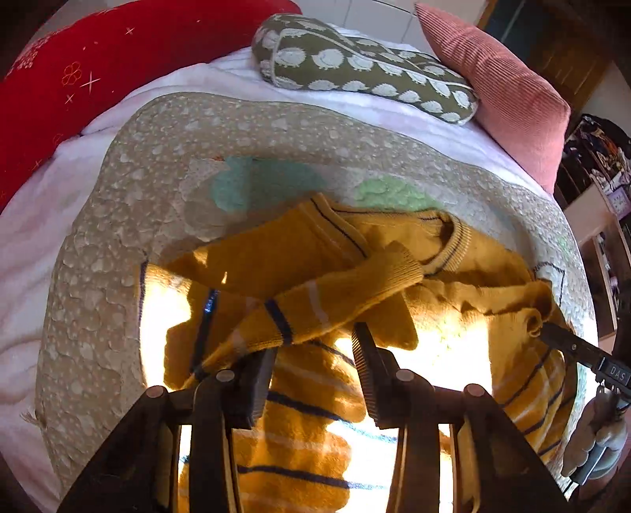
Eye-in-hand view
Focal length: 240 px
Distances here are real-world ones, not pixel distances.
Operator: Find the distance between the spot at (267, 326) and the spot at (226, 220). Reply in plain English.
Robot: That's roughly 97 millimetres.
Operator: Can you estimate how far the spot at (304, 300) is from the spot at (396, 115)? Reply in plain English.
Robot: Approximately 326 millimetres.
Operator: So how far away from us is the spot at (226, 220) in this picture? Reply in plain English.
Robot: About 163 millimetres from the camera.
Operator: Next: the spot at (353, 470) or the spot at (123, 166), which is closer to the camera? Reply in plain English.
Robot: Closer: the spot at (353, 470)
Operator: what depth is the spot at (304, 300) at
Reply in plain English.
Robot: 109 millimetres from the camera.
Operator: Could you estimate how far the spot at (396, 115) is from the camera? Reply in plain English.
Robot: Around 293 millimetres.
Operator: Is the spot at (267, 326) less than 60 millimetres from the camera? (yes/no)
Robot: No
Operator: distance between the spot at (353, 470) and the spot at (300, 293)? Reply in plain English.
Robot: Roughly 113 millimetres in a straight line.
